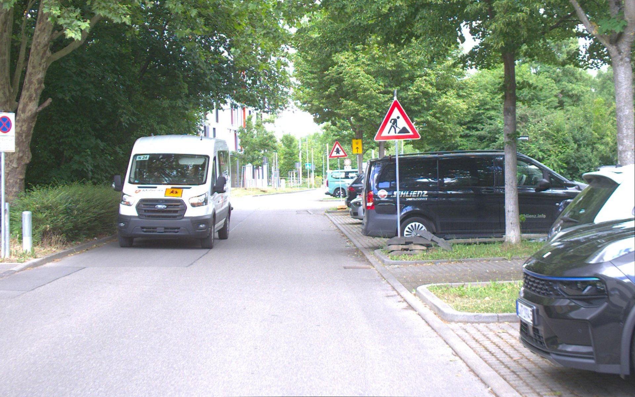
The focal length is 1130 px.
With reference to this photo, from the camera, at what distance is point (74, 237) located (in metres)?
22.3

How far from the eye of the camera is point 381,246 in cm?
2349

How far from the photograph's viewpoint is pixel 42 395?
793cm

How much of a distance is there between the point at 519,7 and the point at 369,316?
5987 mm

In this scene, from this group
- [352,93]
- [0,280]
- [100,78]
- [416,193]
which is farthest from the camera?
[352,93]

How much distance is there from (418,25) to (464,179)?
3190mm

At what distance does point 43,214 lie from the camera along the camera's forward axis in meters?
21.4

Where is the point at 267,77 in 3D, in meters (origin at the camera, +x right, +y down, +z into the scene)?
(-1.59, -3.86, 37.59)

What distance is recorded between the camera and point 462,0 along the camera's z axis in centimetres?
1843

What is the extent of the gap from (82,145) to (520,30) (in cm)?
1860

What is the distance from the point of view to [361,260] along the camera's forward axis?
20.3 meters

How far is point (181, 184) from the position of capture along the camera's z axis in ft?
79.2

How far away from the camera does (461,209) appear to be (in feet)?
73.4

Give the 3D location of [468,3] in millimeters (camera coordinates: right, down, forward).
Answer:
(2485, -3073, 18377)

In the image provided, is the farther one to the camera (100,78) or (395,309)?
(100,78)

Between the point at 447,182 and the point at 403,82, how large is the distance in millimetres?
25212

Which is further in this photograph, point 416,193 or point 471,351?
point 416,193

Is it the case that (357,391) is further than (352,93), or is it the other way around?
(352,93)

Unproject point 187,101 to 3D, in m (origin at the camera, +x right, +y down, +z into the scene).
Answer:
(-3.84, -2.76, 33.94)

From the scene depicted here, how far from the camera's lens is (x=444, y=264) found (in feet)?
60.7

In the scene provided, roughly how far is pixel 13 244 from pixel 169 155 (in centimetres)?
402

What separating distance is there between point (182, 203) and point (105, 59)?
9.72m

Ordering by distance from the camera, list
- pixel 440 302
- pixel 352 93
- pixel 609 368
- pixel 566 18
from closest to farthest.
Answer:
pixel 609 368, pixel 440 302, pixel 566 18, pixel 352 93
